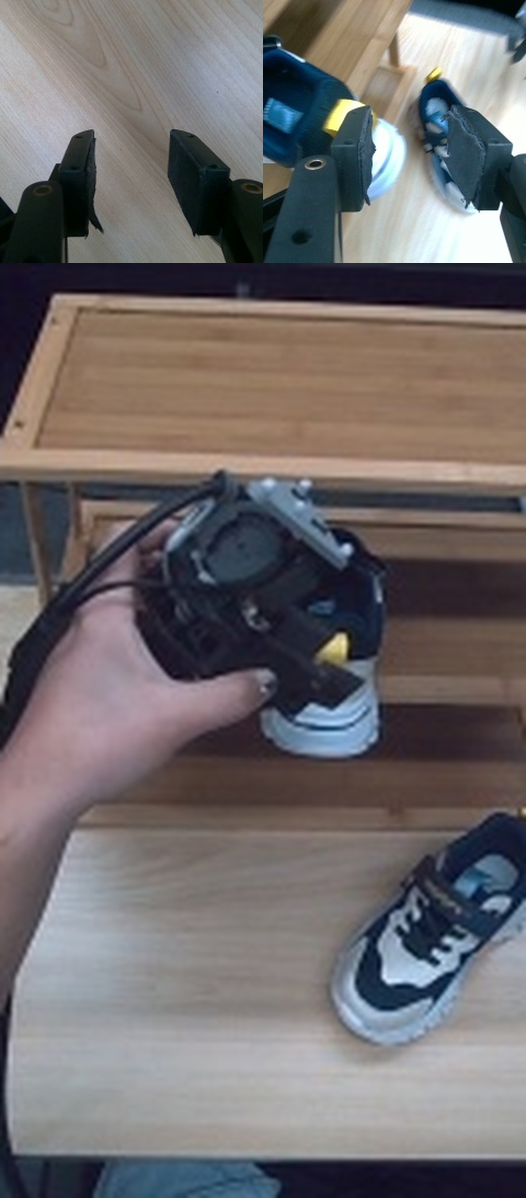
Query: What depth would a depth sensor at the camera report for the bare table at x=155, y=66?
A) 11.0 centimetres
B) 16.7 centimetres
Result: B
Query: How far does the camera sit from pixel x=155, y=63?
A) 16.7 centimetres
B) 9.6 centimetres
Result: A
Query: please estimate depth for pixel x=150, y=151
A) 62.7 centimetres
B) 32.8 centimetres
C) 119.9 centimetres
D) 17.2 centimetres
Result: D
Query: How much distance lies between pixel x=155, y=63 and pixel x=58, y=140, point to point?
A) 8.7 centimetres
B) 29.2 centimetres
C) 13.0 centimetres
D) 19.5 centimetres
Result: A
